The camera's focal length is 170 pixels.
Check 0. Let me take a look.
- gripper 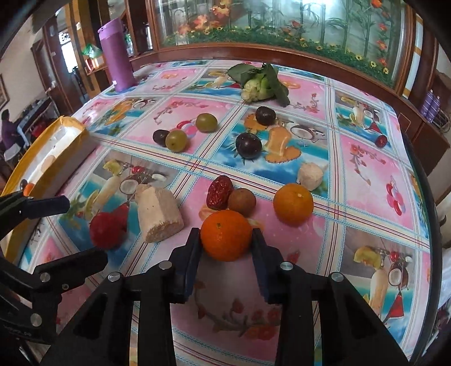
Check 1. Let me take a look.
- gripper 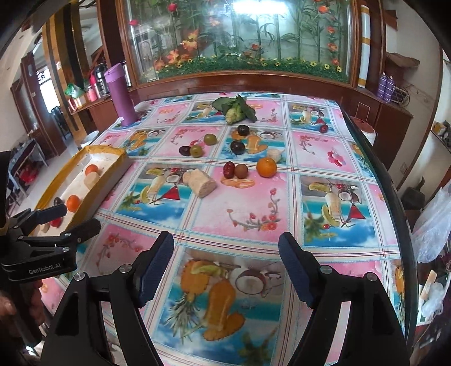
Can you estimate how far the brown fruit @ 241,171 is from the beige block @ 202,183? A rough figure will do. Approx. 7 centimetres
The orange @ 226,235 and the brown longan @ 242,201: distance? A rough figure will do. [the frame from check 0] Approx. 3 centimetres
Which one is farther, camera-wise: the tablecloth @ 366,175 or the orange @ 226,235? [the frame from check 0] The tablecloth
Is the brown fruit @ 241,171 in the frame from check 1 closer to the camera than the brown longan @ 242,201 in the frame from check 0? No
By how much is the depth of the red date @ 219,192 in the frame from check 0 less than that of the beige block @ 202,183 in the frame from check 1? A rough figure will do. 10 centimetres
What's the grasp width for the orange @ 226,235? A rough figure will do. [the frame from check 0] Approx. 3 centimetres
